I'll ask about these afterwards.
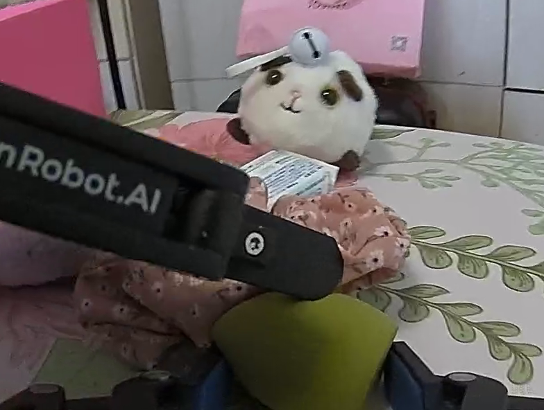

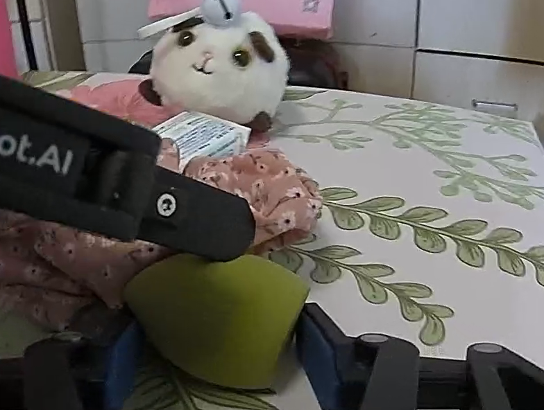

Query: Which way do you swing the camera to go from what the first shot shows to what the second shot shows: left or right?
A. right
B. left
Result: A.
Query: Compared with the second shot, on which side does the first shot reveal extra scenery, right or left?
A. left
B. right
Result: A.
